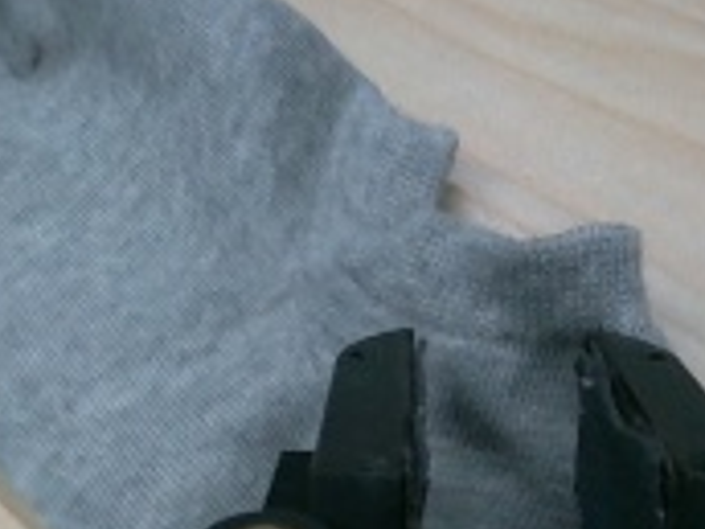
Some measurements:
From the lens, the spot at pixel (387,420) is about 76 millimetres away.
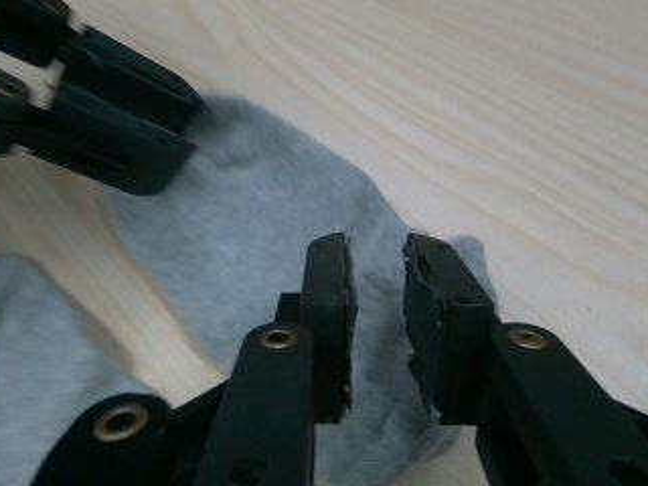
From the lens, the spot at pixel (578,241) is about 153 millimetres away.
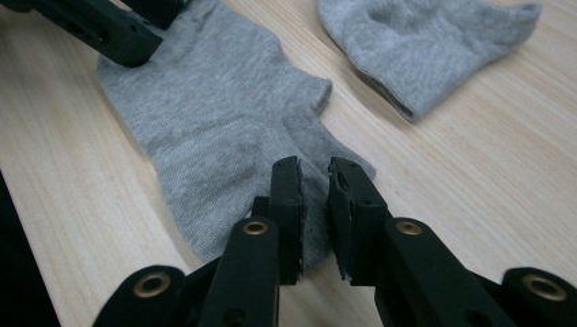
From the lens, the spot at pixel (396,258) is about 61 millimetres away.
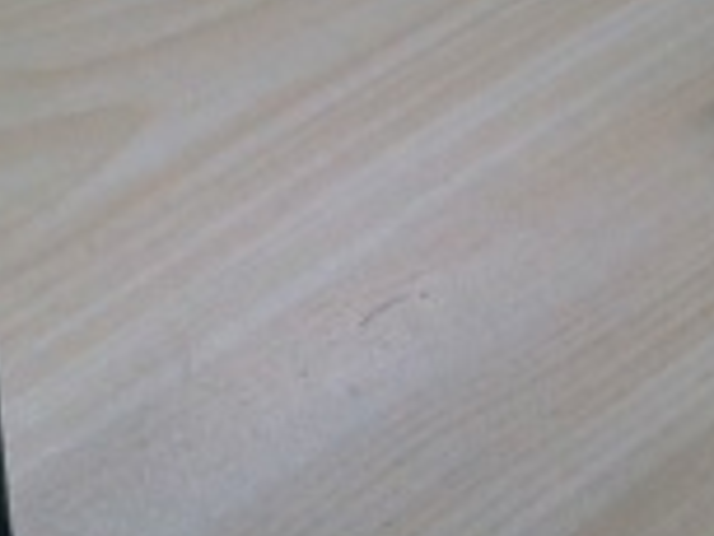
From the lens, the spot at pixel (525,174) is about 179 millimetres away.
